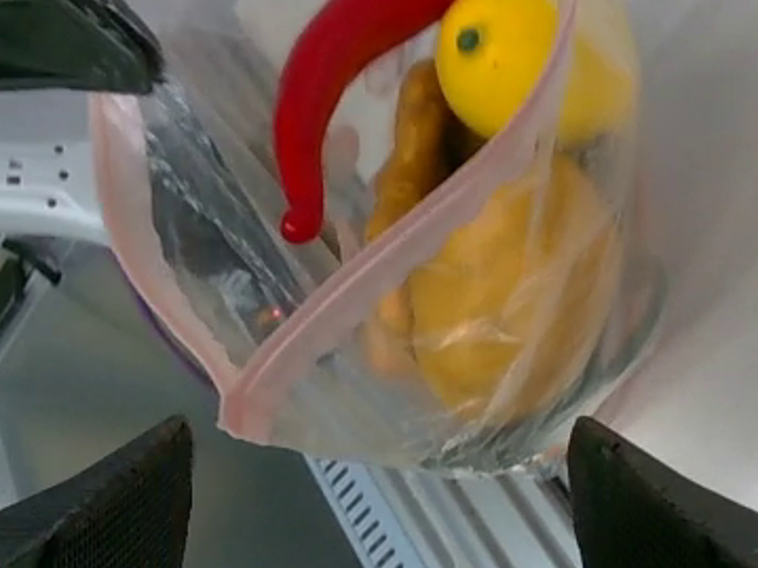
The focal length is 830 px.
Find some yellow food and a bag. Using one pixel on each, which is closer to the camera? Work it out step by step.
Yellow food: at (512, 305), depth ≈ 23.9 cm
Bag: at (389, 243), depth ≈ 17.1 cm
Compare the depths: 17.1 < 23.9
Closer to the camera: bag
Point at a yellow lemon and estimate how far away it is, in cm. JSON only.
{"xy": [497, 30], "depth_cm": 23.3}
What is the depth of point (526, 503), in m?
0.456
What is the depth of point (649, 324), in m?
0.417
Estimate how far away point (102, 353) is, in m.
0.771
